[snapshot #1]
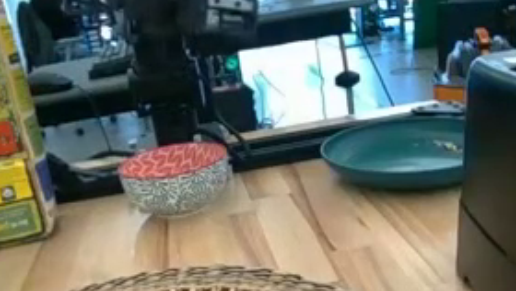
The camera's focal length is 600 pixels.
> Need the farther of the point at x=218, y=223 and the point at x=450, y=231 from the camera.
point at x=218, y=223
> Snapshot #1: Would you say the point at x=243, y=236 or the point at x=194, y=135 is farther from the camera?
point at x=194, y=135
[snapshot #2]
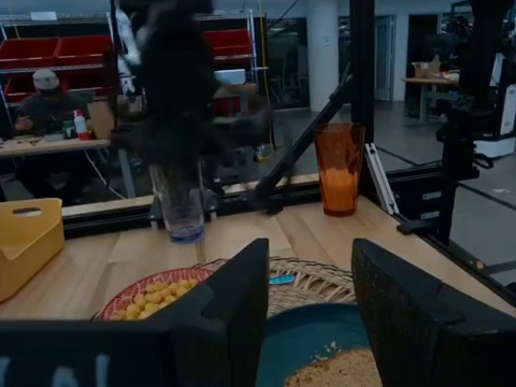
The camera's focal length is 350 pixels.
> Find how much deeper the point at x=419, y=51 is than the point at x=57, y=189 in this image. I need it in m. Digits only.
1.615
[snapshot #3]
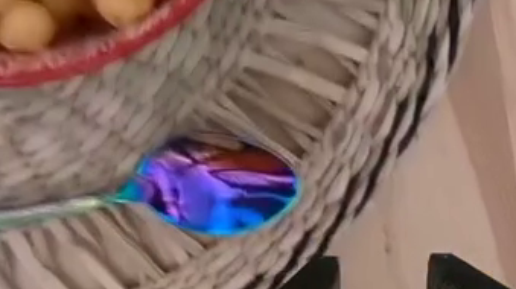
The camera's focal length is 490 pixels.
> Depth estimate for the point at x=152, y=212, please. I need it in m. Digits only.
0.173
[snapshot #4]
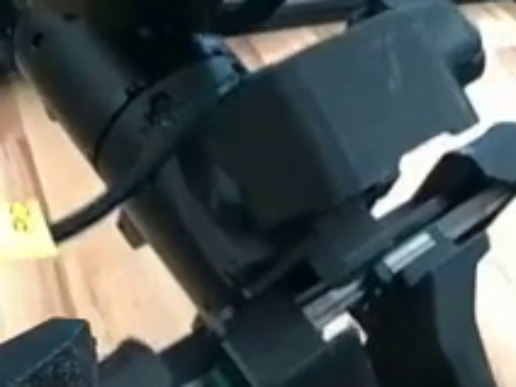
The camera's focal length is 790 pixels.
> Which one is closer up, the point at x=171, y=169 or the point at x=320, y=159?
point at x=320, y=159
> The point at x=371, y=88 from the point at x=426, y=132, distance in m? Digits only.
0.016
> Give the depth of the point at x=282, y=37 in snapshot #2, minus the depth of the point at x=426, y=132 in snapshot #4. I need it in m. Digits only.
4.472
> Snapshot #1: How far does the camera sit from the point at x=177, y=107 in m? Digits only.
0.719
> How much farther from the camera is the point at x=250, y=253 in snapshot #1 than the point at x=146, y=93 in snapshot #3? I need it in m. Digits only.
0.363
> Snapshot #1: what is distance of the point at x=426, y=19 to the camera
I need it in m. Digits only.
5.064
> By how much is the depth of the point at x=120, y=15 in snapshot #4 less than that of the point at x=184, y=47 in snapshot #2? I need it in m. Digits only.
0.074
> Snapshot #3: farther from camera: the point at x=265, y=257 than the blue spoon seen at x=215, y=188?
Yes
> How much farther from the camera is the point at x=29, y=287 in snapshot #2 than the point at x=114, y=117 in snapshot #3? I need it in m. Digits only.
0.333
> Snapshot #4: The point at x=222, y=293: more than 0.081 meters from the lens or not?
Yes
